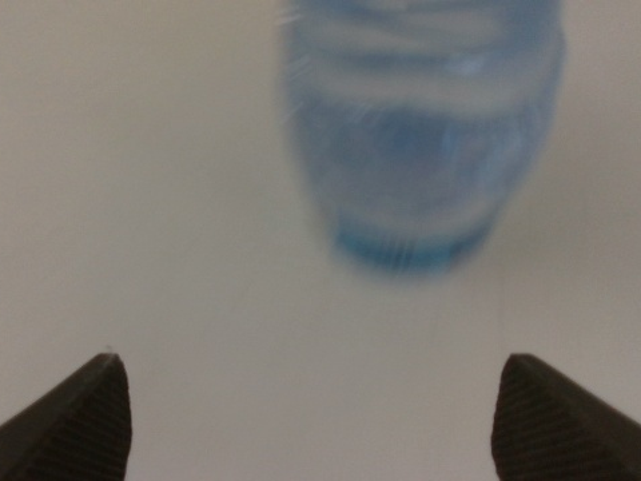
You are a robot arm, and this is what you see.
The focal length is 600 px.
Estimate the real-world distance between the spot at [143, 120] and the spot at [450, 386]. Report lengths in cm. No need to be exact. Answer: 17 cm
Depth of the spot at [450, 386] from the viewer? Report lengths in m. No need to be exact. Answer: 0.23 m
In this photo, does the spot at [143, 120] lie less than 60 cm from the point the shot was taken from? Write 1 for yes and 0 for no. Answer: 1
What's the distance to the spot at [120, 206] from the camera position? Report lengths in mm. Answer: 252 mm
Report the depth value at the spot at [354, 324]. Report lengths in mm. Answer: 237 mm
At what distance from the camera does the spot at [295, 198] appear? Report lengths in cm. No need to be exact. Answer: 26 cm
